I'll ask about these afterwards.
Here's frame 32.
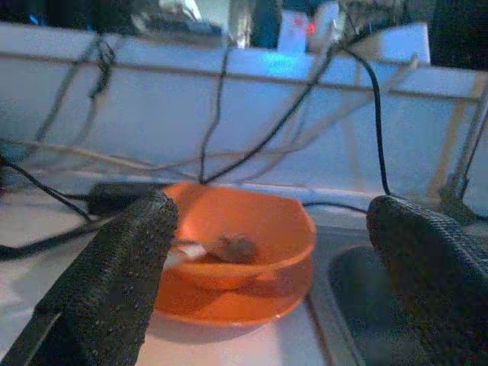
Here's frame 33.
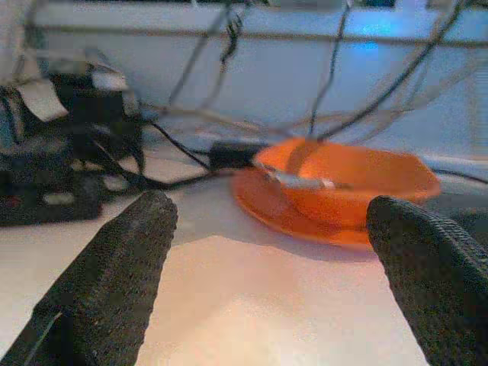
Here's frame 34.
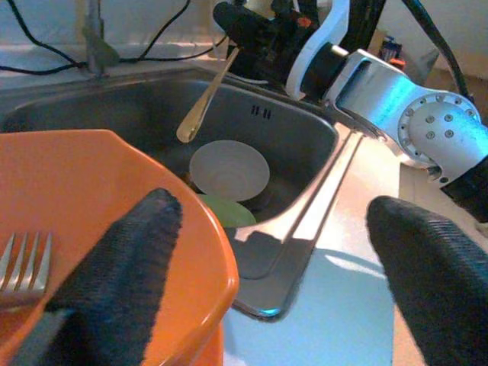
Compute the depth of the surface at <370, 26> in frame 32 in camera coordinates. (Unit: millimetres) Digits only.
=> 423
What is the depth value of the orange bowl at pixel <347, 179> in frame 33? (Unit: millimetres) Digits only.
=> 386
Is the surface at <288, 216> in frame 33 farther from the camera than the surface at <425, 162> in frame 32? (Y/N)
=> N
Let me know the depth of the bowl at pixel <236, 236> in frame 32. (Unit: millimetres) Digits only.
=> 351
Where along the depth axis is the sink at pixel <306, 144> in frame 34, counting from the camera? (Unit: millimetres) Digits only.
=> 599
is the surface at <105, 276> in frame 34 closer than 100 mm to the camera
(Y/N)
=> Y
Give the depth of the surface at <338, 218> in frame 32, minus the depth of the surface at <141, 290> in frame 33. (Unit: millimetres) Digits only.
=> 396
